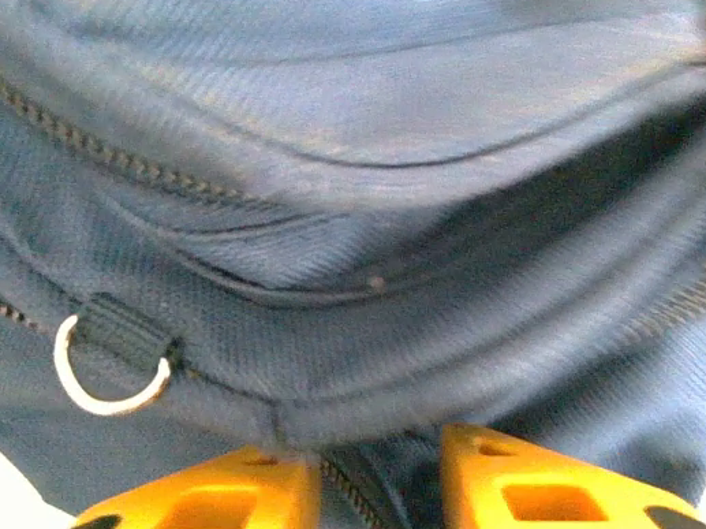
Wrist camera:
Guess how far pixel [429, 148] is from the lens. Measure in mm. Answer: 71 millimeters
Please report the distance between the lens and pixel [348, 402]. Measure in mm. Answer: 77 millimeters
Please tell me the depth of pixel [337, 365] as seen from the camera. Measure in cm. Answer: 7.8 centimeters
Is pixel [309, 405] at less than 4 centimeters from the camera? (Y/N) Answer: N
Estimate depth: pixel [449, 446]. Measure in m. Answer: 0.081 meters
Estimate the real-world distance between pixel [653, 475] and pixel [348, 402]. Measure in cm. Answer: 5.5 centimeters
